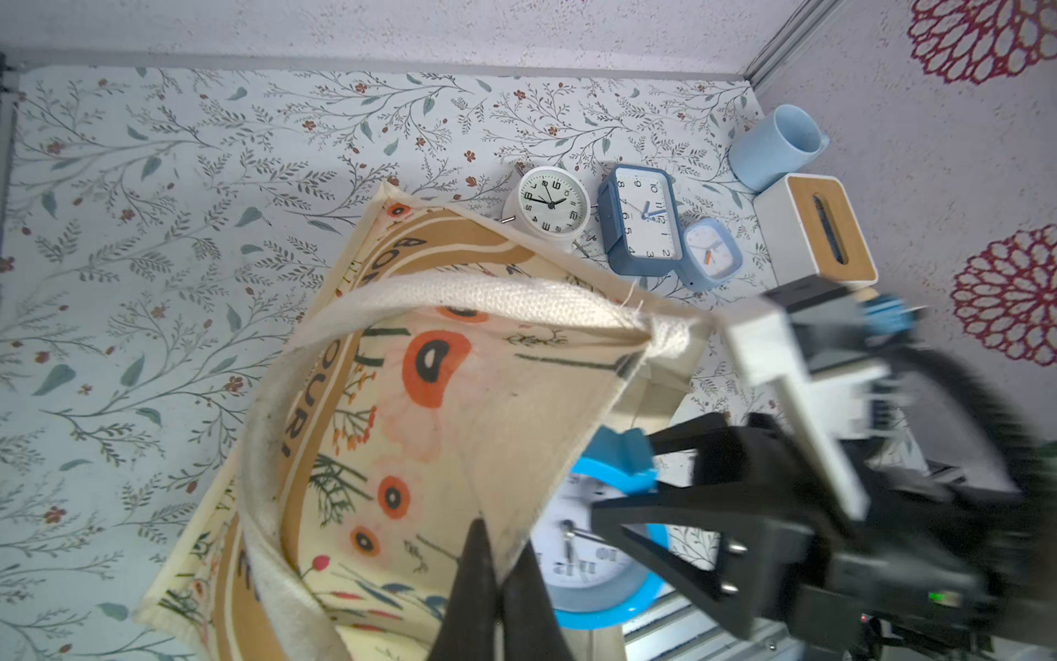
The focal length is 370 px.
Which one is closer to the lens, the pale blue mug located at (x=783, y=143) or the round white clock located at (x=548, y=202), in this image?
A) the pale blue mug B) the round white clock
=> B) the round white clock
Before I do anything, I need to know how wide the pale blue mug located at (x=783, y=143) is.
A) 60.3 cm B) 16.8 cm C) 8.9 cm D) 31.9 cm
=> C) 8.9 cm
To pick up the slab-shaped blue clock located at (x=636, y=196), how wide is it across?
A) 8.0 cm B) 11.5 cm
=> B) 11.5 cm
